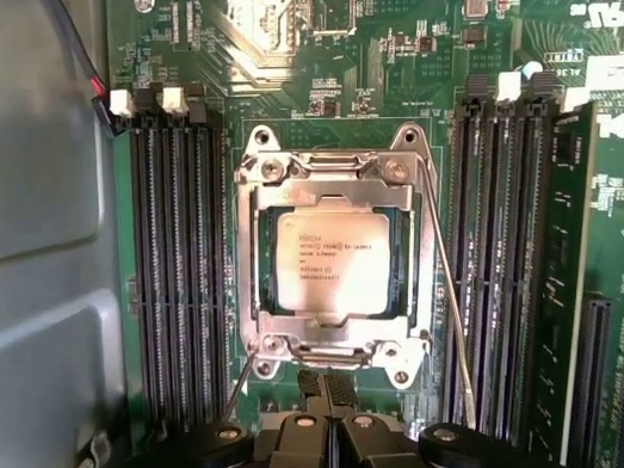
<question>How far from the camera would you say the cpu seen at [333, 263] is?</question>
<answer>The depth is 0.178 m.</answer>
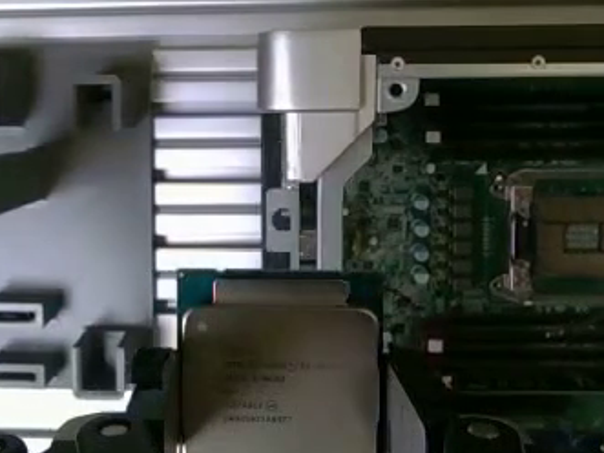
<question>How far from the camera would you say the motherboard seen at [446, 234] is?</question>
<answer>The depth is 0.420 m.</answer>
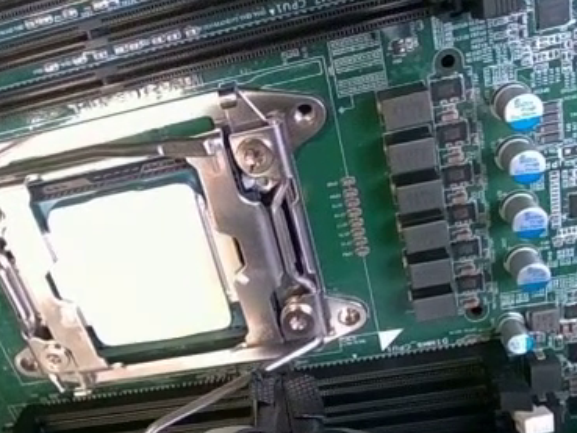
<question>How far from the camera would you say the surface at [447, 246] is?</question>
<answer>The depth is 0.149 m.</answer>
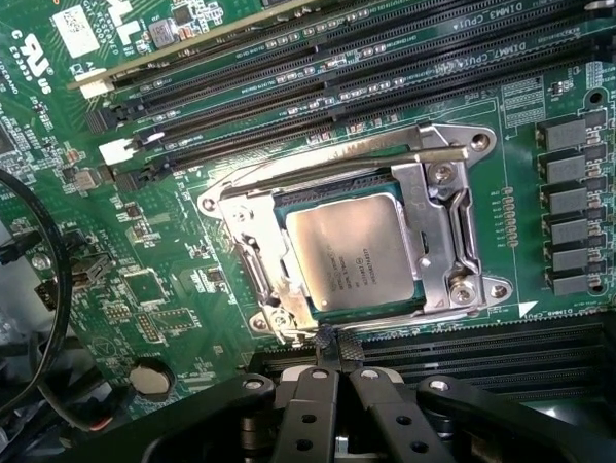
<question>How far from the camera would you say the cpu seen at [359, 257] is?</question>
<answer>The depth is 0.140 m.</answer>
